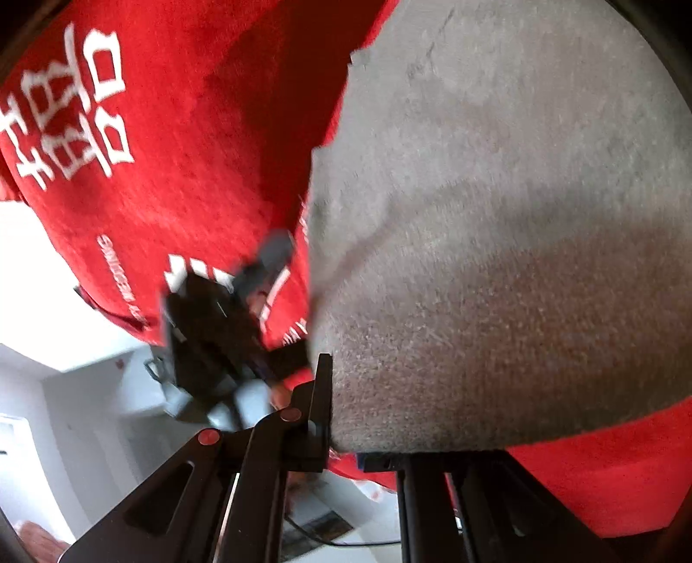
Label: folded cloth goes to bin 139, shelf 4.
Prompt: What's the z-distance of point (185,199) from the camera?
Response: It's 29.0 centimeters away.

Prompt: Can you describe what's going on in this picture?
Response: A black gripper in the foreground is up against a piece of grey fabric that lies over a bright red cloth with white writing on it. Another dark mechanical device appears blurred on the left, with a pale room behind it.

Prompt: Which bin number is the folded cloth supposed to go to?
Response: The folded cloth should go to bin 139.

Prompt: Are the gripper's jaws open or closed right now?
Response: They look at least partly open.

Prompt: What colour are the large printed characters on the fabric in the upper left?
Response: The large printed characters are white.

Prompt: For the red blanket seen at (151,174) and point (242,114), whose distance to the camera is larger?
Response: I think the red blanket seen at (151,174).

